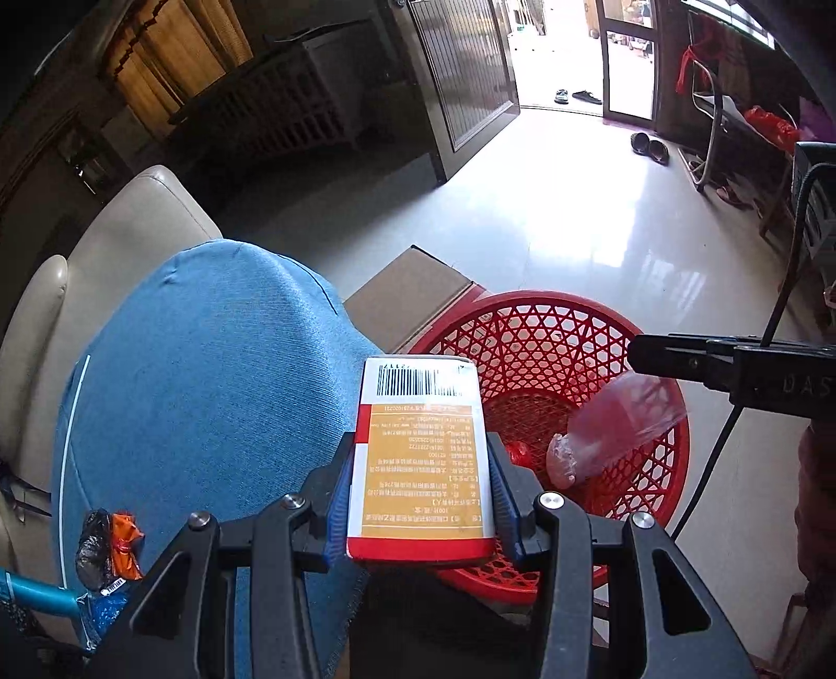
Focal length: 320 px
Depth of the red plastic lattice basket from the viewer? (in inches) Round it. Estimated at 11 in.
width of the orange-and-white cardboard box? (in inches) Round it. Looks like 2 in.
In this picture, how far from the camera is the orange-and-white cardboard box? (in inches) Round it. About 4 in.
